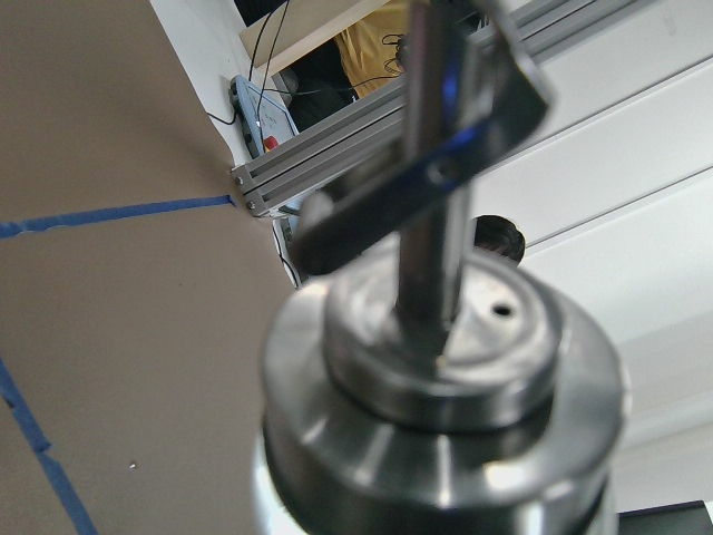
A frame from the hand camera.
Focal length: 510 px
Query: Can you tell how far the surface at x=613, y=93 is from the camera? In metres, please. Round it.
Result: Close to 2.22 m.
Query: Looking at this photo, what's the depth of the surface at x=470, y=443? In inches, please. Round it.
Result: Estimated at 4 in.
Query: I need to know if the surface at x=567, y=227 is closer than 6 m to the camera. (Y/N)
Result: Y.
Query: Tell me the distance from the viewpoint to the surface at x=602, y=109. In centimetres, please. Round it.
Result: Roughly 225 cm.
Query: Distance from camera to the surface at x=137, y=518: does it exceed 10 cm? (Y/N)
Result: Y.
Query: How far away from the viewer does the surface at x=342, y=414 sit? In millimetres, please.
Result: The depth is 111 mm.
